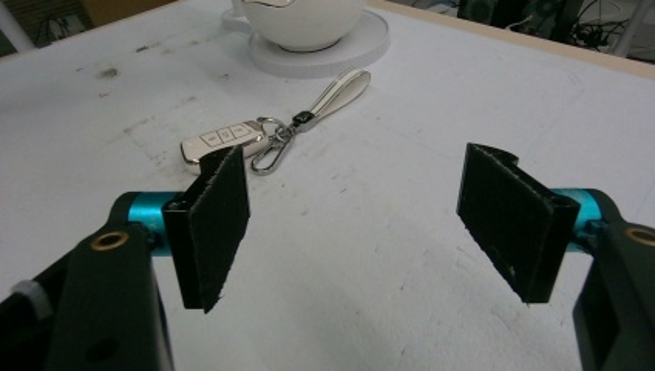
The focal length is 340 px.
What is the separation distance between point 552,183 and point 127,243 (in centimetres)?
24.7

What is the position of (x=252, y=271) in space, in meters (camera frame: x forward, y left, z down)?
(0.199, 0.044, 0.051)

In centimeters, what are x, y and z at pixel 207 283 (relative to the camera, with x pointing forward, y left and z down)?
(8.1, 2.9, 2.4)

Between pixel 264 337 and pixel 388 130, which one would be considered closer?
pixel 264 337

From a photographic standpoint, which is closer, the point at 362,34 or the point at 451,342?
the point at 451,342

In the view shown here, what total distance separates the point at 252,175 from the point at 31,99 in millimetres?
318

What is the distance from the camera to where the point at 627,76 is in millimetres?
300

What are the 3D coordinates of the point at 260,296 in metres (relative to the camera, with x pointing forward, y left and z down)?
(0.188, 0.038, 0.062)

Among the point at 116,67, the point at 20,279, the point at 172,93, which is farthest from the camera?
the point at 116,67

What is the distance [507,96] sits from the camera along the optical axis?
296mm

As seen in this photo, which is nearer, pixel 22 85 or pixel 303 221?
pixel 303 221

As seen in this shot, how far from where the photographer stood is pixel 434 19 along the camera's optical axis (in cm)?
42.6

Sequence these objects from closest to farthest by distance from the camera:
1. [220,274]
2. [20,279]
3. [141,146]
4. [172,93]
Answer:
[220,274]
[20,279]
[141,146]
[172,93]

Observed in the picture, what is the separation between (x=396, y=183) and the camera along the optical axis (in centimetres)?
23.7

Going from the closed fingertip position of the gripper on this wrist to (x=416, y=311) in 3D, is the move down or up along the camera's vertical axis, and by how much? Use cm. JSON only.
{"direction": "down", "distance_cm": 5.9}

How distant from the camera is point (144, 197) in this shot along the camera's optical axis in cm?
8.7

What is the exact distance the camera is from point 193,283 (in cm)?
7.7

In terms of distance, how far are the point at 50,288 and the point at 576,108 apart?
346mm

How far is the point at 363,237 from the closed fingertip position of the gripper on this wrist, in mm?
100

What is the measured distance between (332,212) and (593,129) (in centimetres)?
21.3

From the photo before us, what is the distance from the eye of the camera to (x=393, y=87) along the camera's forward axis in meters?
0.325

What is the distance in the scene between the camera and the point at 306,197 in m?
0.236

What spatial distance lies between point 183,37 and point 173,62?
74 mm

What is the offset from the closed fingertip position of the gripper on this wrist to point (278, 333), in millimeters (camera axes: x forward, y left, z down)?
(60, 34, 70)

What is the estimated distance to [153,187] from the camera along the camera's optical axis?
0.845 feet

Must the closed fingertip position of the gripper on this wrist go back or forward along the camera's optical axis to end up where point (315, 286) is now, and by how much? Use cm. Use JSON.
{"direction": "forward", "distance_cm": 7.6}

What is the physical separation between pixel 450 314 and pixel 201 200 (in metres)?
0.144
